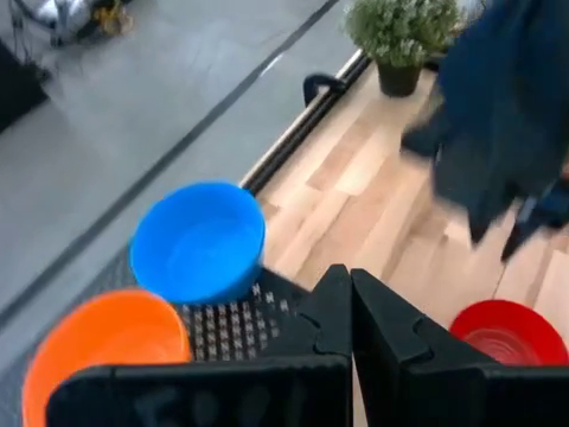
- camera to the dark perforated mat at (232, 326) distance pls
Answer in feet. Answer in JSON.
- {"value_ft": 1}
- How much distance separates the camera from the spot at (243, 133), in feet? Answer in JSON.
- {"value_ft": 6}
- Which is further off, the spot at (285, 227) or the spot at (62, 242)? Answer in JSON.
- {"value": "spot at (62, 242)"}
- Which of the spot at (525, 38) or the spot at (94, 140) is the shorter distance from the camera? Answer in JSON.
- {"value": "spot at (525, 38)"}
